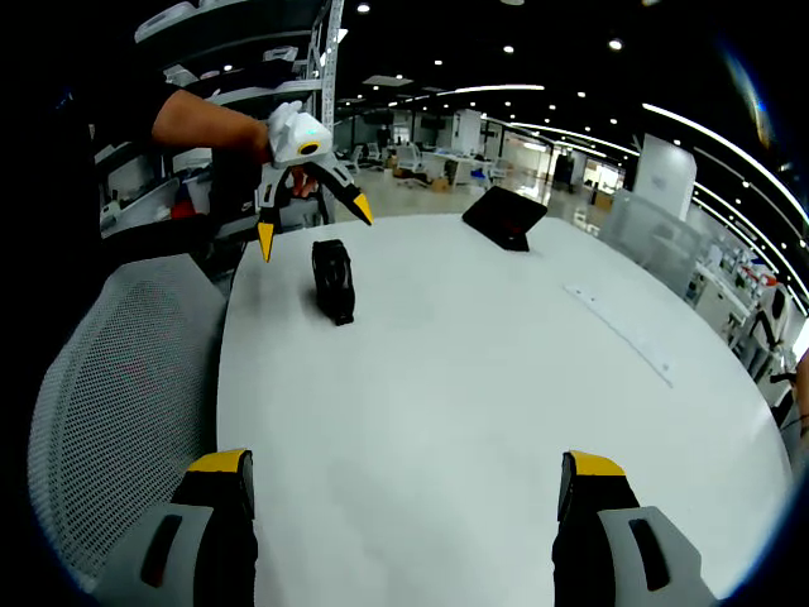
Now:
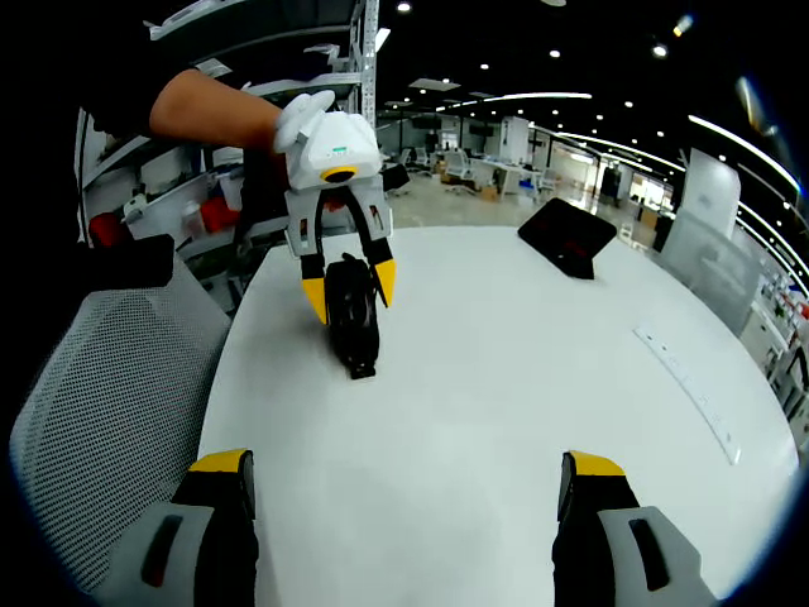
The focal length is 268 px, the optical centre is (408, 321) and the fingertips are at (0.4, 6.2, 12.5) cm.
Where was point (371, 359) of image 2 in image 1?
[349, 310]
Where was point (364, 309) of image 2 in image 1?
[344, 272]
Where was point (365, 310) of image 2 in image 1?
[344, 273]
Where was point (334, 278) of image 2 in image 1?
[320, 250]
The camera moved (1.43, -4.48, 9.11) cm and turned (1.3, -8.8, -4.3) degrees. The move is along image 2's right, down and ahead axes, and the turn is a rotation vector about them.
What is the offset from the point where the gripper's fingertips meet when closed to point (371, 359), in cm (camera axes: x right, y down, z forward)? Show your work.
In image 1: (349, 310)
Lens distortion: small
Corrected for the turn = (349, 310) rotated by (-1.3, 8.8, 4.3) degrees = (392, 313)
Parallax in y = 313 − 359 = -46 px
Pixels from centre = 313 − 321 = -8 px
Depth = (focal length × move down − pixels from centre × move ahead) / parallax = (268 × (-4.48) − (-8) × 9.11) / (-46) = (-1200.64 − (-72.88)) / (-46) = -1127.76 / (-46) = 24.5 cm
Right of the camera = (x − centre x) × depth / focal length = (371 − 408) × 24.5 / 268 = -3.4 cm
Down from the camera = (y − centre y) × depth / focal length = (359 − 321) × 24.5 / 268 = 3.5 cm
From the fingertips = (right, down, depth) − fingertips = (-3.4, 3.5, 24.5) − (0.4, 6.2, 12.5) = (-3.8, -2.7, 12.0) cm
Between the fingers? no
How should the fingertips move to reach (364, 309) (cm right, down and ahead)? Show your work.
In image 1: (344, 272)
Lens distortion: small
Corrected for the turn = (344, 272) rotated by (-1.3, 8.8, 4.3) degrees = (390, 276)
Parallax in y = 276 − 309 = -33 px
Pixels from centre = 276 − 321 = -45 px
Depth = (focal length × move down − pixels from centre × move ahead) / parallax = (268 × (-4.48) − (-45) × 9.11) / (-33) = (-1200.64 − (-409.95)) / (-33) = -790.69 / (-33) = 24.0 cm
Right of the camera = (x − centre x) × depth / focal length = (364 − 408) × 24.0 / 268 = -3.9 cm
Down from the camera = (y − centre y) × depth / focal length = (309 − 321) × 24.0 / 268 = -1.1 cm
From the fingertips = (right, down, depth) − fingertips = (-3.9, -1.1, 24.0) − (0.4, 6.2, 12.5) = (-4.3, -7.3, 11.5) cm
Between the fingers? no
